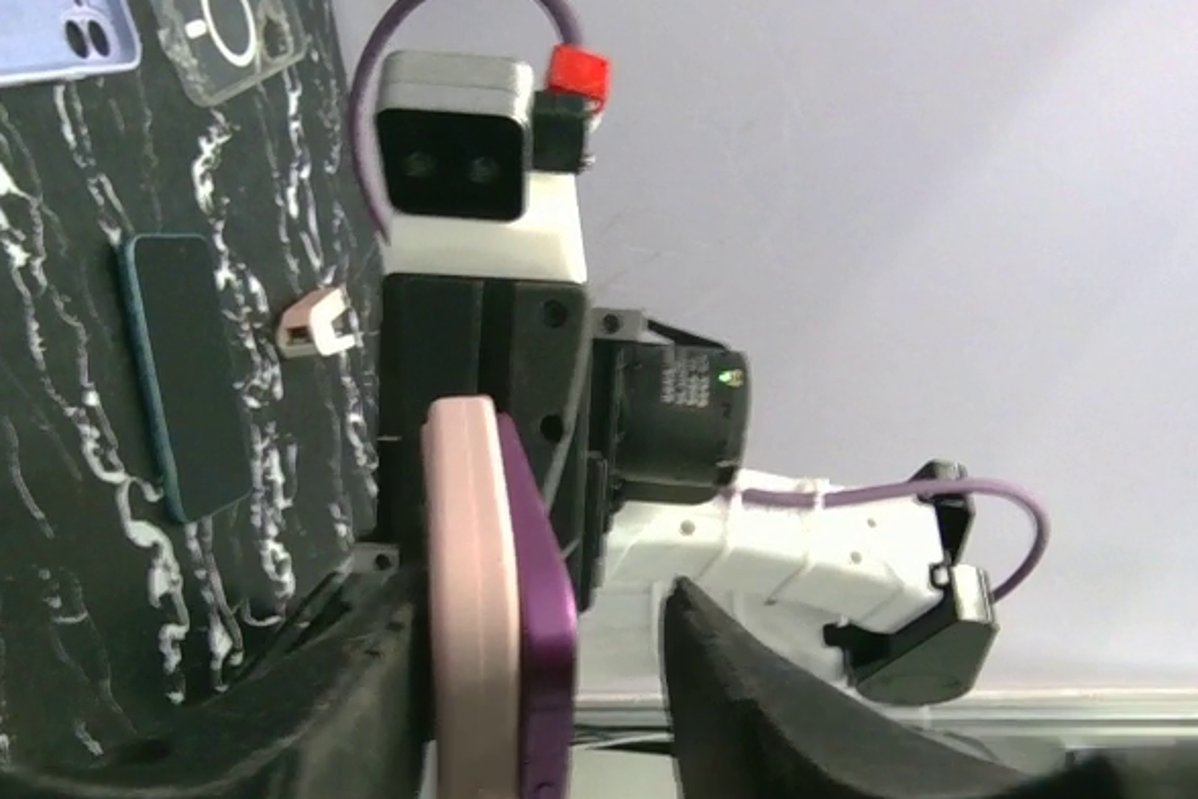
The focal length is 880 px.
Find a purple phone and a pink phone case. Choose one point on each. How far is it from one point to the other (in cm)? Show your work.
Purple phone: at (542, 579), depth ≈ 12.2 cm
Pink phone case: at (471, 543), depth ≈ 12.2 cm
Gap across the image ≈ 1.1 cm
Depth gap = 12.2 - 12.2 = 0.0 cm
Total distance = √(gap across the image² + depth gap²) = √(1.1² + 0.0²) = 1.1 cm
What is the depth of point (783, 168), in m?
0.699
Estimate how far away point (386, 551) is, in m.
0.274
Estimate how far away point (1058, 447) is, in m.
0.753
